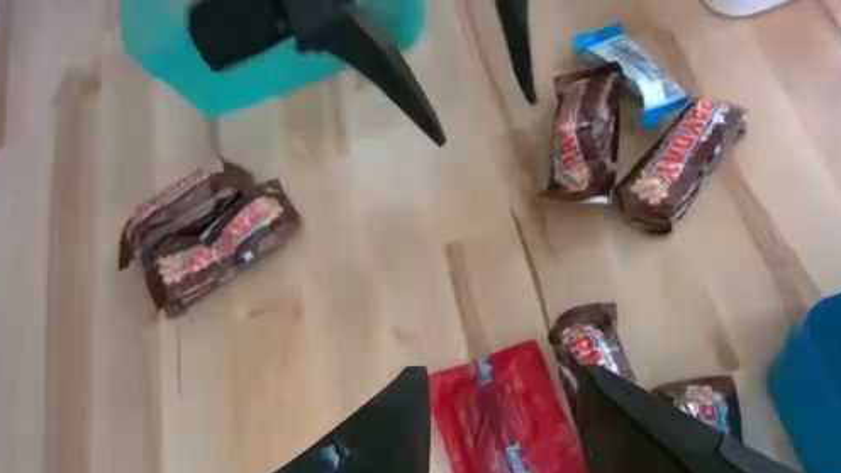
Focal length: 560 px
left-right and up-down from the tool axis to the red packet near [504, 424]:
right: 0.8cm, down: 9.7cm
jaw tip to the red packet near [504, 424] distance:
17.0cm
